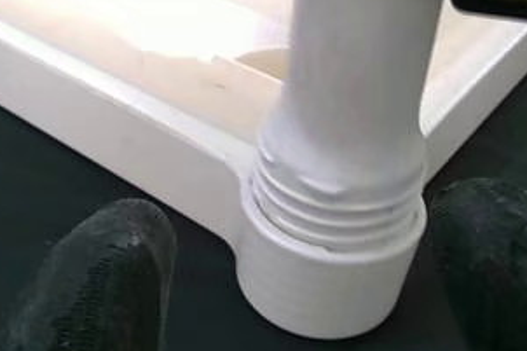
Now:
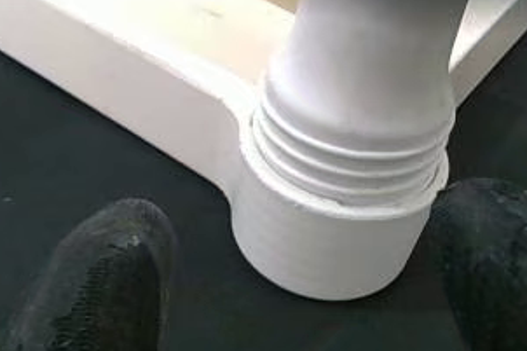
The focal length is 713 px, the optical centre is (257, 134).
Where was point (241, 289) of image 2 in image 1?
[247, 330]
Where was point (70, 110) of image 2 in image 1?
[92, 174]
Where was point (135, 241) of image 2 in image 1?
on the gripper
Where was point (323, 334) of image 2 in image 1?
out of view
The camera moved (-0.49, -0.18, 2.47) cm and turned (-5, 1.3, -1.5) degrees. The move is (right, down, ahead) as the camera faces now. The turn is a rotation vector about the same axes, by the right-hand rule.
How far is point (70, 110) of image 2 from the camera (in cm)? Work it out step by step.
Match in image 1: (92, 174)
Lens distortion: small
Without the rotation = (92, 174) rotated by (5, -1.3, 1.5) degrees = (75, 107)
Parallax in x = 75 - 70 = 5 px, too small to triangulate
Depth by eye ≈ 24.7 cm
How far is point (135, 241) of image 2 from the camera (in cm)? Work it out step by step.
Match in image 1: it moves with the camera, so can't triangulate
Depth by eye ≈ 8.5 cm
